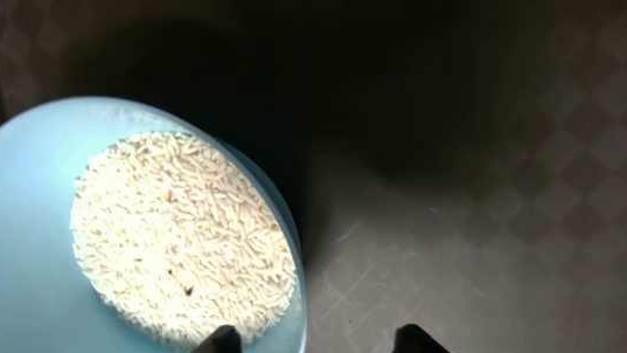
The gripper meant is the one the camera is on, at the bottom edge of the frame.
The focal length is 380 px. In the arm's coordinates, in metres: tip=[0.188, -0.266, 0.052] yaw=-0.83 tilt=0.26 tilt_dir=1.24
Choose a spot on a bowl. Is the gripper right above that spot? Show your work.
Bowl: pixel (8, 247)
Where the gripper would land: (331, 262)
Gap right in the image ≈ -0.114 m
Gap up in the image ≈ 0.010 m
Image right, in the arm's axes = (cos(yaw), sin(yaw)) = (cos(-0.83), sin(-0.83)) = (0.675, -0.738)
Image up, in the arm's axes = (-sin(yaw), cos(yaw)) = (0.738, 0.675)
Move = gap right · image right + gap up · image up = -0.114 · (0.675, -0.738) + 0.010 · (0.738, 0.675) = (-0.070, 0.091) m
Target = tip + move = (0.188, -0.266) + (-0.070, 0.091) = (0.118, -0.175) m
Distance to move = √((-0.070)² + 0.091²) = 0.115 m
Lined up (within 0.02 m)? 0.115 ≥ 0.02, so no
